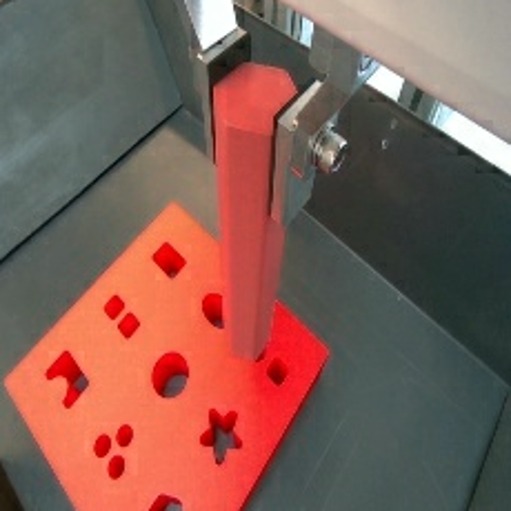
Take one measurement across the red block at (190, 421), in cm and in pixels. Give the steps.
True span ≈ 22.5 cm
Edge pixels: (72, 310), (255, 482)
Apparent span = sqrt((255 - 72)^2 + (482 - 310)^2) = 251 px
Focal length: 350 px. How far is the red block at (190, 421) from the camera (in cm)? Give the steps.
Distance from the camera = focal length * true span / apparent span = 350 * 22.5 / 251 = 31.4 cm
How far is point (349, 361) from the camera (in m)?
0.388
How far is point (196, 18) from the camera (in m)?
0.119
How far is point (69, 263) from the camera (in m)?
0.449
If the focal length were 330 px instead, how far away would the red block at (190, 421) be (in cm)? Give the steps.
Distance from the camera = focal length * true span / apparent span = 330 * 22.5 / 251 = 29.6 cm
